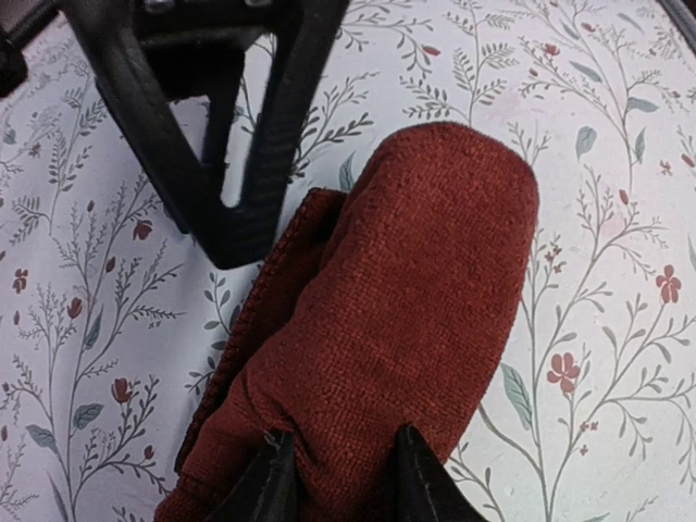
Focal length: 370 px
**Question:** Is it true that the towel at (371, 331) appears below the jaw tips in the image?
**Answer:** Nope.

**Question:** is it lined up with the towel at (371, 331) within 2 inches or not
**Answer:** yep

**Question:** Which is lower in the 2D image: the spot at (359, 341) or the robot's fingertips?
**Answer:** The robot's fingertips are lower in the 2D image.

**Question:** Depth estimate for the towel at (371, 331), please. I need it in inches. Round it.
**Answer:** The towel at (371, 331) lies at roughly 3 inches from the camera.

